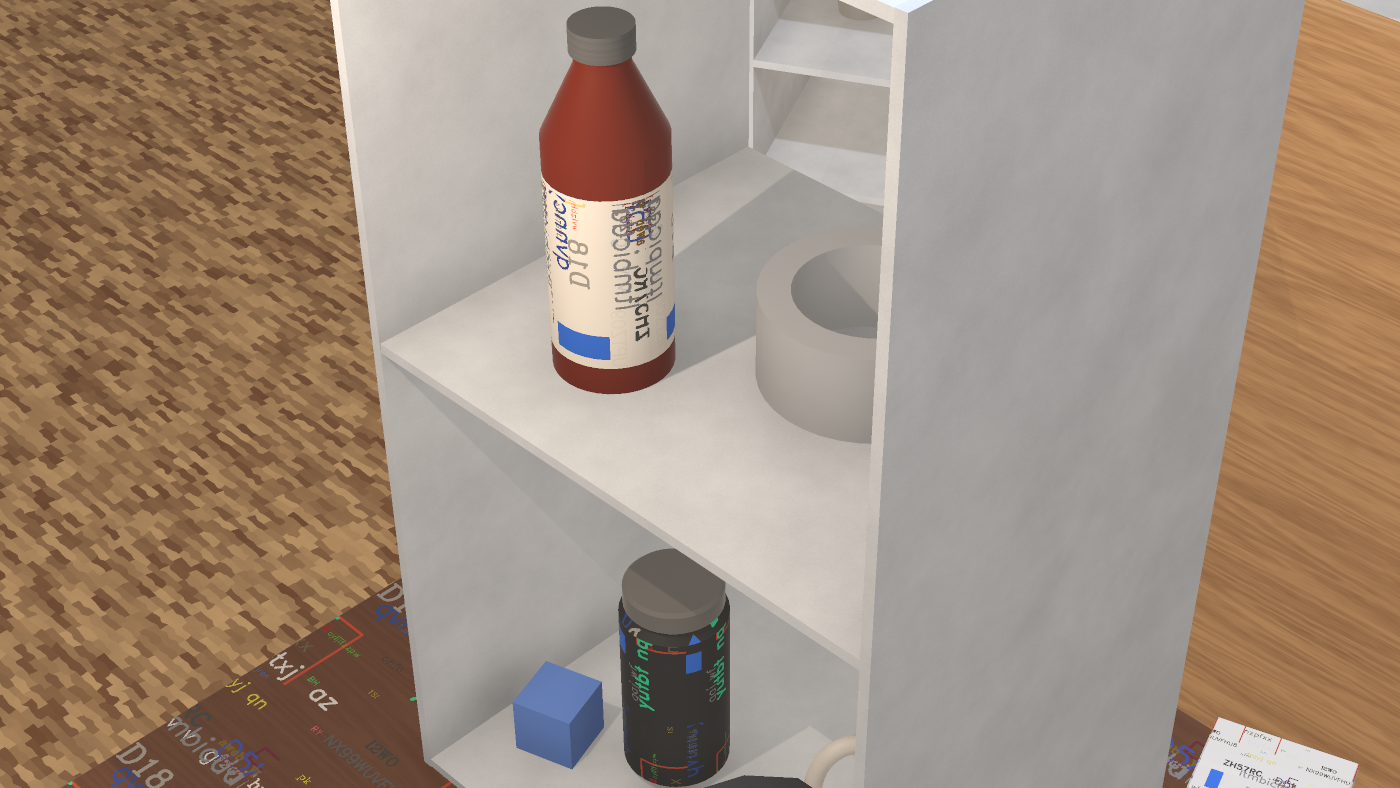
[request] What's the camera depth reading for the cube @ <558, 714>? A rough figure will do.
[reply] Roughly 1205 mm.
[request] How far is the spot at pixel <864, 151> from me, looking through this camera? A rough figure will do.
[reply] Roughly 2255 mm.
[request] i need the depth for the bottle @ <608, 213>
A rough figure will do.
[reply] Roughly 954 mm.
[request] Which one's nearer, the spot at pixel <1257, 302> or the jar @ <674, 669>?
[reply] The jar @ <674, 669>.
[request] Let me know the depth of the spot at pixel <696, 574>. A rough figure will do.
[reply] Roughly 1152 mm.
[request] Estimate the camera's range to the spot at pixel <1224, 497>. A rough figure will do.
[reply] Roughly 1533 mm.
[request] Along the viewing direction, how far away is the spot at pixel <1078, 16>? A rough figure will do.
[reply] Roughly 768 mm.
